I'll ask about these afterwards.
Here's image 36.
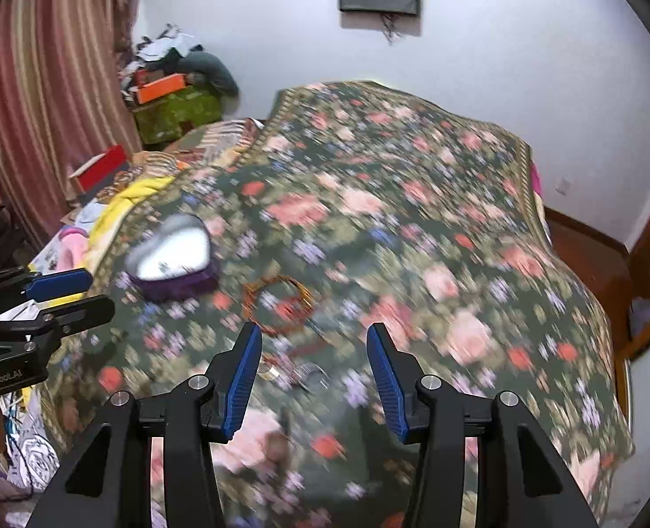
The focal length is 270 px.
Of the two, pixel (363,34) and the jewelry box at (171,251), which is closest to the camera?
Of pixel (363,34) and the jewelry box at (171,251), the camera is closer to the jewelry box at (171,251).

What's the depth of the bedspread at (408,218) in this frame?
The image puts the bedspread at (408,218) at a depth of 29.7 centimetres.

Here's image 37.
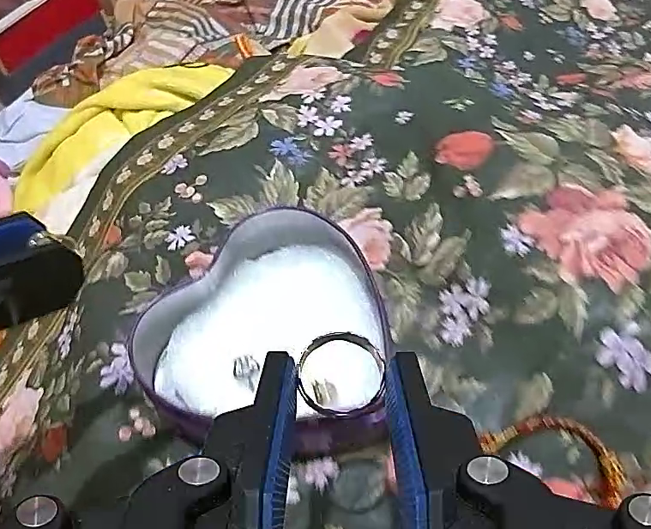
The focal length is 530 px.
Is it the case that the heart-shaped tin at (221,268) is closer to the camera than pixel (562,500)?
nope

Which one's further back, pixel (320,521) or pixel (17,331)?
Depth comparison of pixel (320,521) and pixel (17,331): the farther is pixel (17,331).

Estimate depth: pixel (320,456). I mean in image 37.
Pixel (320,456) is at a depth of 18.7 centimetres.

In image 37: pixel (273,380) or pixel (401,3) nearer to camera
Out of pixel (273,380) and pixel (401,3), closest to the camera is pixel (273,380).

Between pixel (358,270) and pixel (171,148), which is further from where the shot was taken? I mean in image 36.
Between pixel (171,148) and pixel (358,270), the one lying at greater depth is pixel (171,148).

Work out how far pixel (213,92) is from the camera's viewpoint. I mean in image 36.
Pixel (213,92) has a depth from the camera of 138.5 centimetres.

